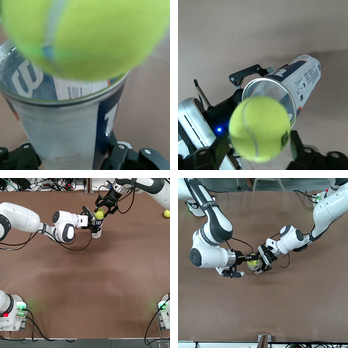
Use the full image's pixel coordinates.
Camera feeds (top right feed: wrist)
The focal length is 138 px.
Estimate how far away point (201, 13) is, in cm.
42.1
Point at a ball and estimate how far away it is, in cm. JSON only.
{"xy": [260, 129], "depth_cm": 13.0}
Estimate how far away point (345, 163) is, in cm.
9.3
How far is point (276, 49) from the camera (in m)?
0.351
